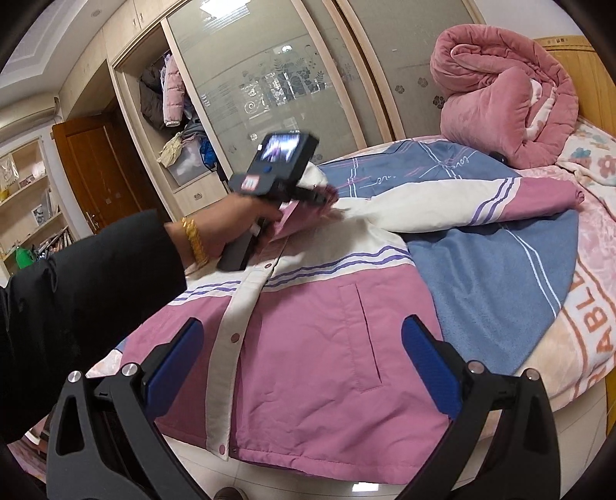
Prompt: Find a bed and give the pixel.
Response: (501, 277)

